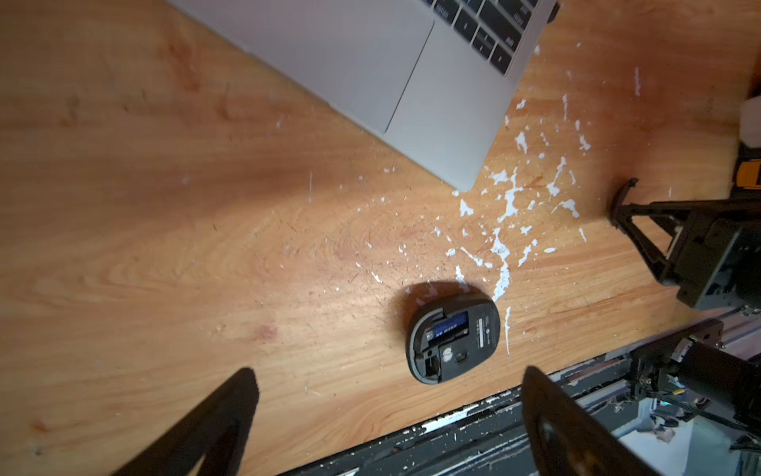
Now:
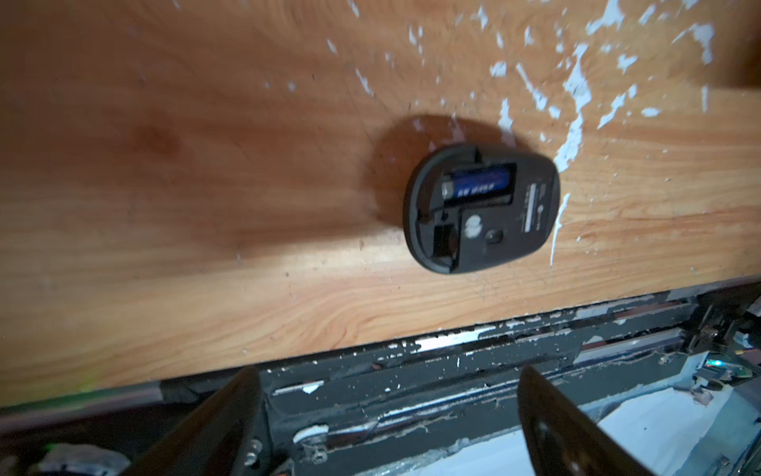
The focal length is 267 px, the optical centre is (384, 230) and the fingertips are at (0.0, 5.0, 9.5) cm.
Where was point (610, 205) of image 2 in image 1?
[540, 307]
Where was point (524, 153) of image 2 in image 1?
[471, 303]
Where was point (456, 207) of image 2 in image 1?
[436, 345]
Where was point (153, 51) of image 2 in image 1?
[268, 289]
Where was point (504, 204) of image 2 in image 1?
[464, 335]
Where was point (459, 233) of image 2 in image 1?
[440, 359]
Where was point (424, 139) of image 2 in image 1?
[413, 297]
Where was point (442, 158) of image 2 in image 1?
[424, 320]
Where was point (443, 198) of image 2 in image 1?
[428, 340]
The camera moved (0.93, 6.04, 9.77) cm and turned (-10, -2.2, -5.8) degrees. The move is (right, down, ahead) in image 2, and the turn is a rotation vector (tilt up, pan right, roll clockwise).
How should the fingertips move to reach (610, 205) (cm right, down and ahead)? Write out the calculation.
Match in image 1: (540, 307)
Lens distortion: small, but non-square pixels can throw off triangulation
Depth ≈ 19.0 cm
Right of the camera ≈ 16.1 cm
Down from the camera ≈ -1.6 cm
From the fingertips = (right, down, depth) - fingertips = (16.1, -1.6, 19.0) - (0.0, 5.0, 9.5) = (16.1, -6.6, 9.5) cm
If I closed now, would that point be between the fingertips? no
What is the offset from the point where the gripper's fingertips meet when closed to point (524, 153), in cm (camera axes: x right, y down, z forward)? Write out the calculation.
Match in image 1: (471, 303)
Lens distortion: small, but non-square pixels can throw off triangulation
Depth ≈ 13.1 cm
Right of the camera ≈ 6.8 cm
Down from the camera ≈ -3.5 cm
From the fingertips = (right, down, depth) - fingertips = (6.8, -3.5, 13.1) - (0.0, 5.0, 9.5) = (6.8, -8.5, 3.6) cm
If I closed now, would that point be between the fingertips? no
